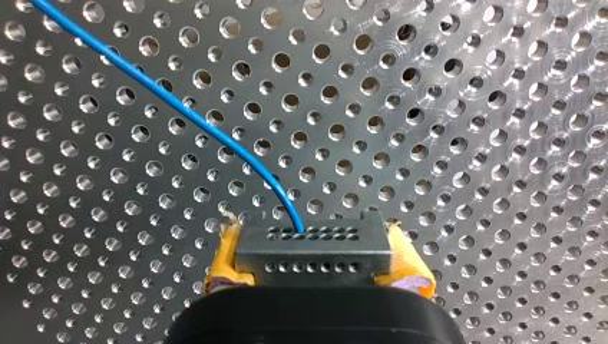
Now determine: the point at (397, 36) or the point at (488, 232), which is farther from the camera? The point at (488, 232).
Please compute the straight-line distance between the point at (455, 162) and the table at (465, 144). 11 mm.
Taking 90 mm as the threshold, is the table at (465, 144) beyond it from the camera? Yes.
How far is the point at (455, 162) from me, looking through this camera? 230 mm.
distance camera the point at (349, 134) 224 mm.
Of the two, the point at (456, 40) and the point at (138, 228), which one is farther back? The point at (138, 228).
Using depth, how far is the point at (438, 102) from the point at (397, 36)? 38 mm.
